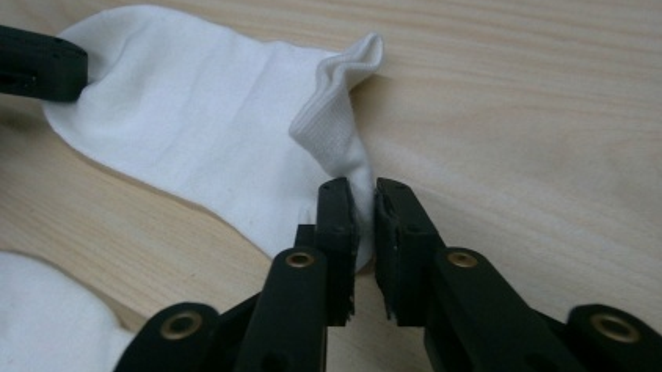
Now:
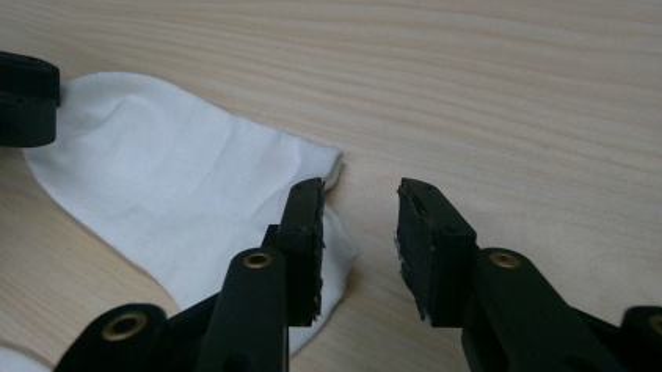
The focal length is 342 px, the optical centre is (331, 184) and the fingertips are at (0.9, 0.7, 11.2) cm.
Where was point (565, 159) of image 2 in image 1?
[583, 50]
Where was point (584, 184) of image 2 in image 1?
[602, 73]
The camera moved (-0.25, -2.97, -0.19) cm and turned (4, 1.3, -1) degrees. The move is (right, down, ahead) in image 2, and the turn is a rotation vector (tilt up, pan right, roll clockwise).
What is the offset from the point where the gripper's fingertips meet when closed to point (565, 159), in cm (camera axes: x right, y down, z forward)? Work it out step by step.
In image 1: (583, 50)
Lens distortion: small
Without the rotation = (583, 50) rotated by (-4, -1.3, 1) degrees = (567, 83)
Disparity in y = 83 − 159 = -76 px
Pixels from centre = 83 − 184 = -101 px
Depth = (focal length × move down − pixels from centre × move ahead) ÷ disparity = (342 × (-2.97) − (-101) × (-0.19)) ÷ (-76) = (-1015.74 − 19.19) ÷ (-76) = -1034.93 ÷ (-76) = 13.6 cm
Right of the camera = (x − centre x) × depth ÷ focal length = (565 − 331) × 13.6 ÷ 342 = 9.3 cm
Down from the camera = (y − centre y) × depth ÷ focal length = (159 − 184) × 13.6 ÷ 342 = -1.0 cm
From the fingertips = (right, down, depth) − fingertips = (9.3, -1.0, 13.6) − (0.9, 0.7, 11.2) = (8.4, -1.7, 2.4) cm
Would the fingertips close on that exact spot? no
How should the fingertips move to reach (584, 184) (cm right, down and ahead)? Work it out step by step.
In image 1: (602, 73)
Lens distortion: small
Without the rotation = (602, 73) rotated by (-4, -1.3, 1) degrees = (586, 105)
Disparity in y = 105 − 184 = -79 px
Pixels from centre = 105 − 184 = -79 px
Depth = (focal length × move down − pixels from centre × move ahead) ÷ disparity = (342 × (-2.97) − (-79) × (-0.19)) ÷ (-79) = (-1015.74 − 15.01) ÷ (-79) = -1030.75 ÷ (-79) = 13.0 cm
Right of the camera = (x − centre x) × depth ÷ focal length = (584 − 331) × 13.0 ÷ 342 = 9.6 cm
Down from the camera = (y − centre y) × depth ÷ focal length = (184 − 184) × 13.0 ÷ 342 = 0.0 cm
From the fingertips = (right, down, depth) − fingertips = (9.6, 0.0, 13.0) − (0.9, 0.7, 11.2) = (8.7, -0.7, 1.8) cm
Would the fingertips close on that exact spot? no
